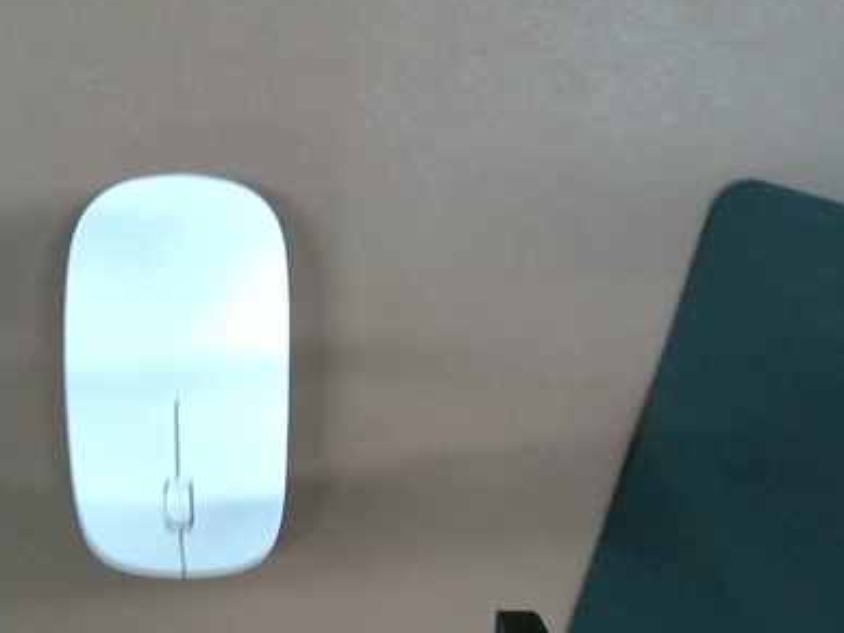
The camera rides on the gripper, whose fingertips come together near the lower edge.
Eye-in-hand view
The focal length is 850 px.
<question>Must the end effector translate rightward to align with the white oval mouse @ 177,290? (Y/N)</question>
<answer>N</answer>
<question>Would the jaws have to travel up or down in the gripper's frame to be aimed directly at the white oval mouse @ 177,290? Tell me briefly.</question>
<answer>It's up.</answer>
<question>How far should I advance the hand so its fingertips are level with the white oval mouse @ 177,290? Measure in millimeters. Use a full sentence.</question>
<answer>The approach depth from the fingertips to the white oval mouse @ 177,290 is about 60 mm.</answer>
